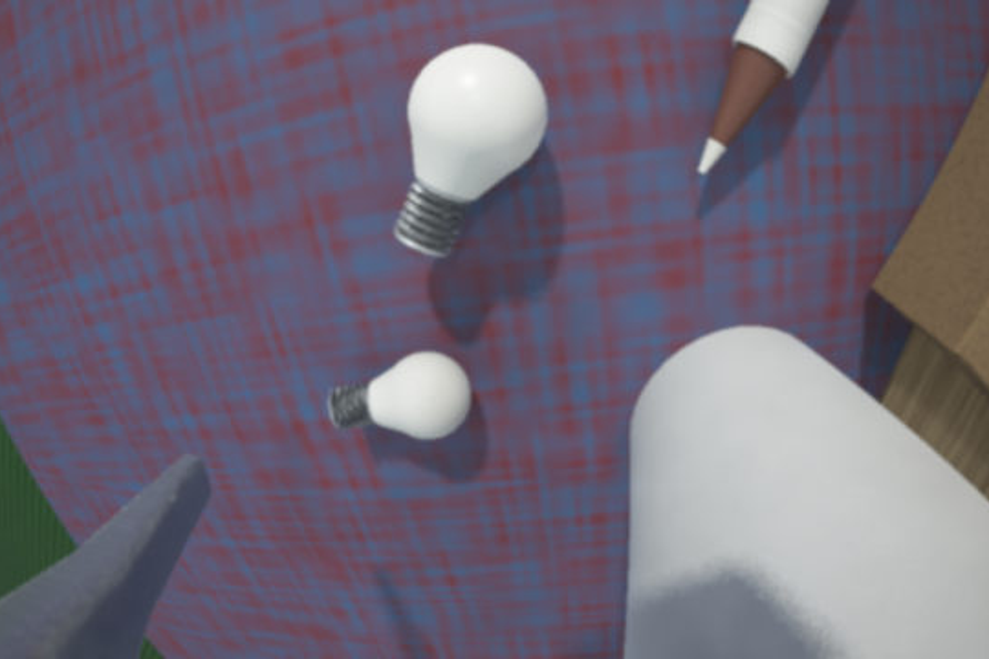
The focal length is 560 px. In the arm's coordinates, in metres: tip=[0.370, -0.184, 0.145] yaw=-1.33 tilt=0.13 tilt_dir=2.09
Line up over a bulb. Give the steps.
Bulb: at (407, 398)
Where the gripper would land: (483, 362)
Offset right in the picture ≈ -0.016 m
Offset up in the picture ≈ 0.000 m
Picture right, in the arm's axes = (cos(yaw), sin(yaw)) = (cos(-1.33), sin(-1.33)) = (0.238, -0.971)
Picture up, in the arm's axes = (-sin(yaw), cos(yaw)) = (0.971, 0.238)
Move = offset right × picture right + offset up × picture up = -0.016 × (0.238, -0.971) + 0.000 × (0.971, 0.238) = (-0.004, 0.016) m
Target = tip + move = (0.370, -0.184) + (-0.004, 0.016) = (0.366, -0.168) m
Distance to move = √((-0.004)² + 0.016²) = 0.016 m
Lined up to begin with (within 0.02 m)? 0.016 < 0.02, so yes
